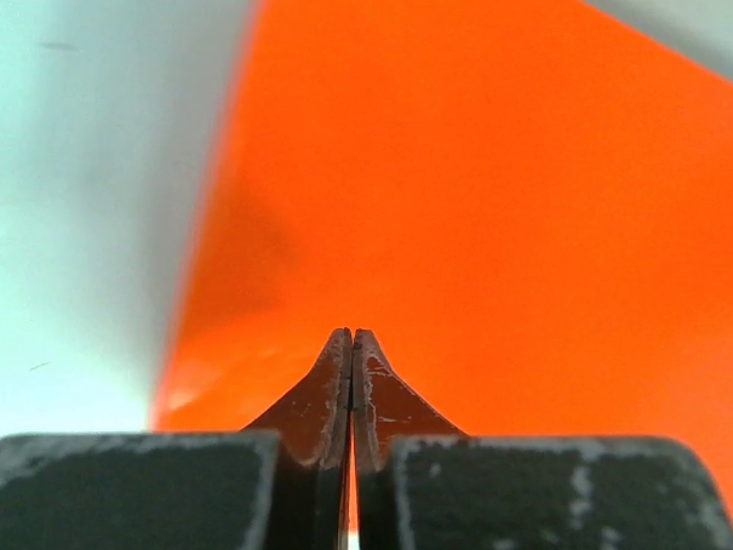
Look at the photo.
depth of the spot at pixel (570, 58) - 21 cm
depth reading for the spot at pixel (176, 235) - 21 cm
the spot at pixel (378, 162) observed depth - 20 cm
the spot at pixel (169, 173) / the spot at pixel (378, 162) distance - 8 cm
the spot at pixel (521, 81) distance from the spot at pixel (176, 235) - 15 cm
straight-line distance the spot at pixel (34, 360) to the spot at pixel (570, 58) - 24 cm
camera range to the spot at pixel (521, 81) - 21 cm
